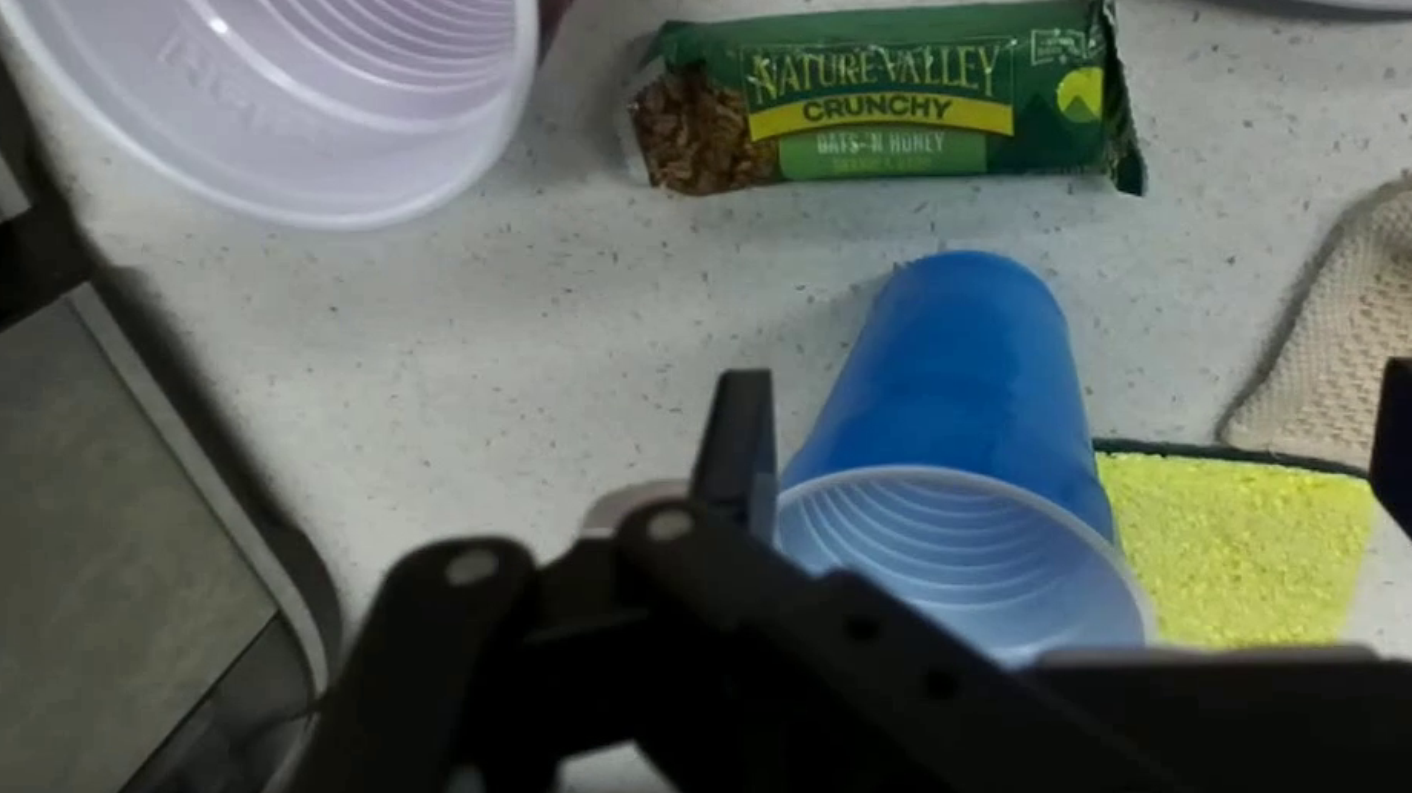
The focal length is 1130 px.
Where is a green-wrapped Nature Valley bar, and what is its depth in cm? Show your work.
Position in the image: (878, 94)
Endpoints: (623, 134), (1125, 86)
Apparent size = sqrt((1125 - 623)^2 + (134 - 86)^2) = 504 px
Actual size ≈ 12.7 cm
Distance from the camera = focal length * actual size / apparent size = 1130 * 12.7 / 504 = 28.5 cm
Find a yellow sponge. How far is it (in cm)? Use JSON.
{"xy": [1239, 549], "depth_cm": 34.3}
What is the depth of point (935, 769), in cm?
7.6
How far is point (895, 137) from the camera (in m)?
0.281
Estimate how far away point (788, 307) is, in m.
0.331
